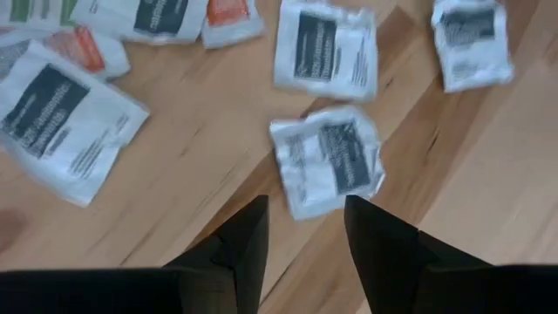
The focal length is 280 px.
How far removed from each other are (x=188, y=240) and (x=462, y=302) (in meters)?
0.116

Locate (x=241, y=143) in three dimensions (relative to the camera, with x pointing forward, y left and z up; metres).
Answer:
(0.140, 0.020, 0.007)

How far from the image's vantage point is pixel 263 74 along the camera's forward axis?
0.144 meters

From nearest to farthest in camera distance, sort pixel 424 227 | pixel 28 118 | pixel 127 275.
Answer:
pixel 127 275 → pixel 28 118 → pixel 424 227

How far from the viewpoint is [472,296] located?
44 millimetres

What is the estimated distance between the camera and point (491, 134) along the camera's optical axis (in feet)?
0.552

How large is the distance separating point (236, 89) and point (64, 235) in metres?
0.103

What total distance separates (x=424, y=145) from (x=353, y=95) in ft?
0.166

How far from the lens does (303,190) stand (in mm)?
143

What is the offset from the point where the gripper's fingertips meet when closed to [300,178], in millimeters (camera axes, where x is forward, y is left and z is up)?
(34, 2, 8)

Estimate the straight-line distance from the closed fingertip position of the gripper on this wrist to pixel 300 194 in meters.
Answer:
0.034

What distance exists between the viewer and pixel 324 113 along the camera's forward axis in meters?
0.147

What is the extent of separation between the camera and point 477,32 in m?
0.168

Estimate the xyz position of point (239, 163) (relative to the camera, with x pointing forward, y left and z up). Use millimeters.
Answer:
(140, 22, -3)

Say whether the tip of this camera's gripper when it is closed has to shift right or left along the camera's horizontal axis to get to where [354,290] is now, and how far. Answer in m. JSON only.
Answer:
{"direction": "right", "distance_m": 0.027}

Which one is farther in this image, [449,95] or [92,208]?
[449,95]

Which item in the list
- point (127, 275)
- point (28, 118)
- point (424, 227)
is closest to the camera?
point (127, 275)

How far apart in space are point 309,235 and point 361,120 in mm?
66

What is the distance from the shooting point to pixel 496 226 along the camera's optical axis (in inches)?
6.55

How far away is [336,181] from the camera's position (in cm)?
14.7

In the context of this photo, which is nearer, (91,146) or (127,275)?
(127,275)

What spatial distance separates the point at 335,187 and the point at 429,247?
8.2 cm

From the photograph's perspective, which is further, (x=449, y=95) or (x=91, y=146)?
(x=449, y=95)

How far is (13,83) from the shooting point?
0.122 meters

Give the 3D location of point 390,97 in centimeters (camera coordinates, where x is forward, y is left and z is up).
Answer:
(15.7, -6.0, 3.3)

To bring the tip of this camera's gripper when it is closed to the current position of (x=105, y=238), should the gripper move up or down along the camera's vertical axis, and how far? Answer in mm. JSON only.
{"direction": "down", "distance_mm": 19}

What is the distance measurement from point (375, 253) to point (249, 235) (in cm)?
3.5
